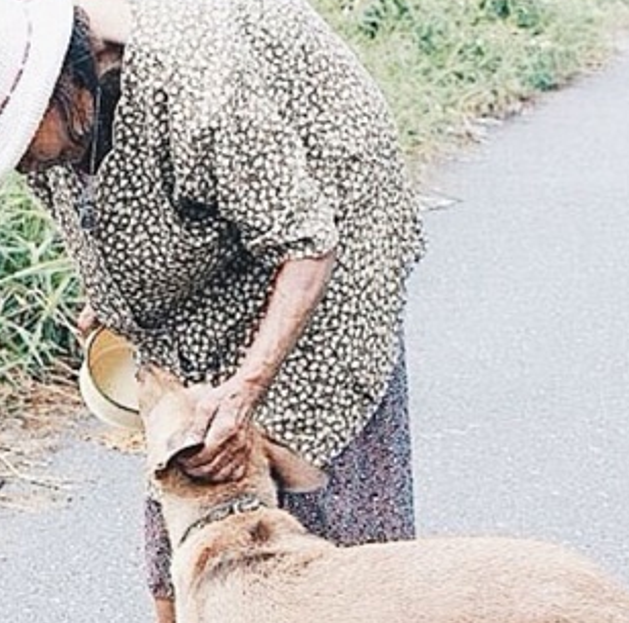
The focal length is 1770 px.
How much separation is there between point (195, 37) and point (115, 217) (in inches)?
13.1

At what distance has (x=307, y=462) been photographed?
10.2ft

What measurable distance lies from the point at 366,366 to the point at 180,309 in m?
0.34

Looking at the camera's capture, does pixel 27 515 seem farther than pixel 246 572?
Yes

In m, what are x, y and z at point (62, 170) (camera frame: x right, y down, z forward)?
(-0.42, -0.24, 3.00)

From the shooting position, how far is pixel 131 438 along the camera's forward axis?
5.37m

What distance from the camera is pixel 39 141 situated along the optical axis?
2.76 m

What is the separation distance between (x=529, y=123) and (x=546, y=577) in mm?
9868

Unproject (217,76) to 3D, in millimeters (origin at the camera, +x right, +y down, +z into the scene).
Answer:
(-151, -366, 2782)

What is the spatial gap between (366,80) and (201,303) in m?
0.48

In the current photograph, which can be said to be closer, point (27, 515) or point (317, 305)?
point (317, 305)

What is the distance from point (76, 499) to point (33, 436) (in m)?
0.53

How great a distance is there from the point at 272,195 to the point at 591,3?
14.3m

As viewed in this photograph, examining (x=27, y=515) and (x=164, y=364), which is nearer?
(x=164, y=364)

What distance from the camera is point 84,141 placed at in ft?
9.27

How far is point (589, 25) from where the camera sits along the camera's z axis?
15.6m

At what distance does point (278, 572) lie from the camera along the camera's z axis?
9.35ft

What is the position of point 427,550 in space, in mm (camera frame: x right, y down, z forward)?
(180, 380, 2794)

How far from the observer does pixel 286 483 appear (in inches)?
123

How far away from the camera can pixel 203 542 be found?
9.56ft

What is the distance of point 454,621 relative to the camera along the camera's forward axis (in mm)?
2661
